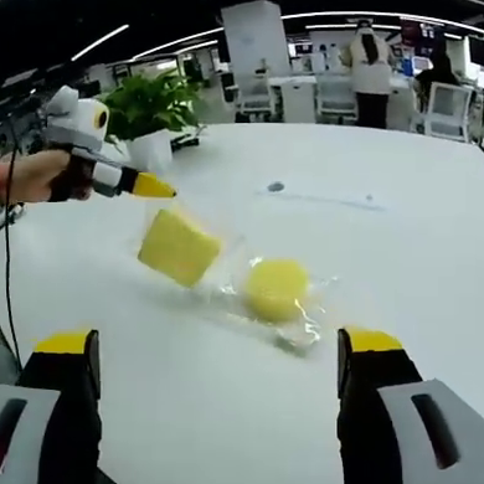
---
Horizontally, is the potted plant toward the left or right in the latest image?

Left.

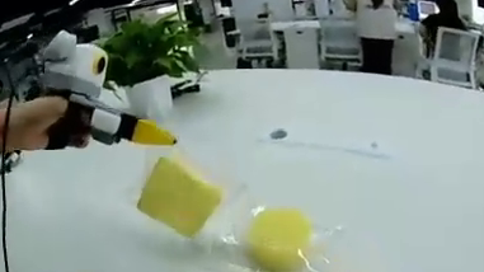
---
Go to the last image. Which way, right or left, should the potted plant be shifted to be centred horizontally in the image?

Right.

